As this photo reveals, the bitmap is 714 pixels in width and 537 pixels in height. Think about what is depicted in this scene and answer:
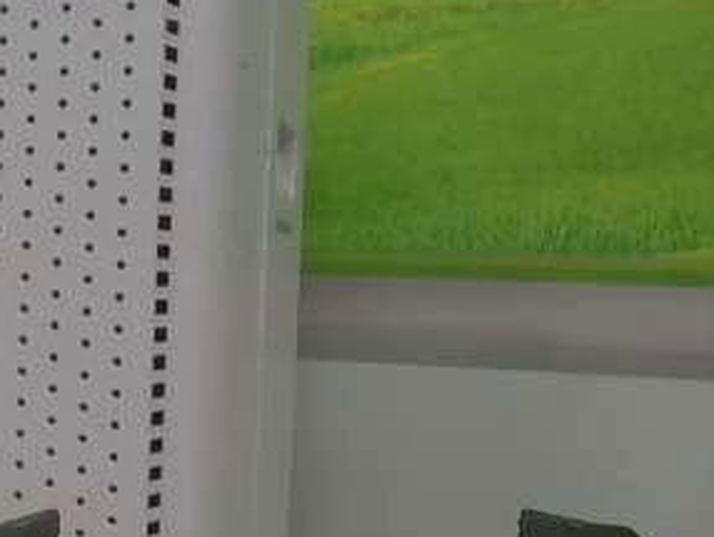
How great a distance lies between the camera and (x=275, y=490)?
686mm

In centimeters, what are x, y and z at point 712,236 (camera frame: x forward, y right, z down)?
(94.5, 32.3, -2.8)

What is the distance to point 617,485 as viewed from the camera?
3.135 ft

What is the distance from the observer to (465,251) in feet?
3.200

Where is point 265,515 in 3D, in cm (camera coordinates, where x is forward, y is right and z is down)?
(65.1, -6.2, 16.7)

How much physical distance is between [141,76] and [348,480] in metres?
0.604

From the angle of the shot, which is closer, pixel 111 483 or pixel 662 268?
pixel 111 483

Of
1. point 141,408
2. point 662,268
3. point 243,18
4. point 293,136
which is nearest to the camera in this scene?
point 141,408

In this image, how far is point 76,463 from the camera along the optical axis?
1.585ft

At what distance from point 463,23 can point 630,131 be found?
0.188 meters

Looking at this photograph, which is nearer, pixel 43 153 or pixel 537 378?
pixel 43 153

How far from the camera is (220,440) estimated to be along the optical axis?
51.3 centimetres

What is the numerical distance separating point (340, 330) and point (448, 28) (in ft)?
1.027

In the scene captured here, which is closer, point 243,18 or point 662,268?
point 243,18

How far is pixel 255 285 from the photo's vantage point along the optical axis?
0.581m

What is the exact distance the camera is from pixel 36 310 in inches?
19.13

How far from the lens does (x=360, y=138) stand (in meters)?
0.989

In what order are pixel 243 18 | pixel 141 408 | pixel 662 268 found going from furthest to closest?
pixel 662 268 > pixel 243 18 > pixel 141 408

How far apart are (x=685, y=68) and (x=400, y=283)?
1.072 ft

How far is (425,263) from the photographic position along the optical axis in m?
0.980

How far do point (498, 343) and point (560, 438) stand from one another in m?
0.107

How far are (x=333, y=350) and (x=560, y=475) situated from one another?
24.9 centimetres

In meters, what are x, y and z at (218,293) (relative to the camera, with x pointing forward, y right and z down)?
(0.505, -0.072, 0.014)
